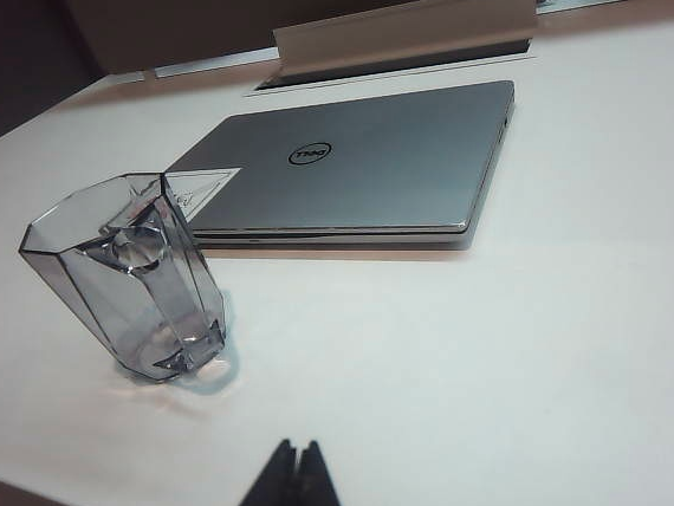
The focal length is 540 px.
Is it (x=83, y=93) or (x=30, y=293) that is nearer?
(x=30, y=293)

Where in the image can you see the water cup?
(130,272)

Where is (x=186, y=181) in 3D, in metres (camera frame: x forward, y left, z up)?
(0.502, 0.139, 0.066)

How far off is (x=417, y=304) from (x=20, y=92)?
3.300 feet

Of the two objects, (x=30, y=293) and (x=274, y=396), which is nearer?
(x=274, y=396)

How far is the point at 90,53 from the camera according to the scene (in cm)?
112.5

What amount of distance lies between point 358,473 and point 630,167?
0.271 metres

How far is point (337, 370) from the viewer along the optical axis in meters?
0.285

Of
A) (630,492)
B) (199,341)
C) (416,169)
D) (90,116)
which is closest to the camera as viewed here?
(630,492)

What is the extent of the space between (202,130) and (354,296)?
1.401 ft

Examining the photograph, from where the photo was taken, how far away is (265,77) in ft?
2.627

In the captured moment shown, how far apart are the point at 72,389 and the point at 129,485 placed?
10.0 centimetres

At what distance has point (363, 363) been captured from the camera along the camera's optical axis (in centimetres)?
28.4

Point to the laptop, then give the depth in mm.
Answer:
(369, 160), 431 mm

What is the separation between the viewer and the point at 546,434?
223 millimetres

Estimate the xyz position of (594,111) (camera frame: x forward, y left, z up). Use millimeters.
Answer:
(433, -209, 115)

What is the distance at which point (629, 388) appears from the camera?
22.9cm

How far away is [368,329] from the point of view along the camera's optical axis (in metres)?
0.304

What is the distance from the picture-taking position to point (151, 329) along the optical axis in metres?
0.290
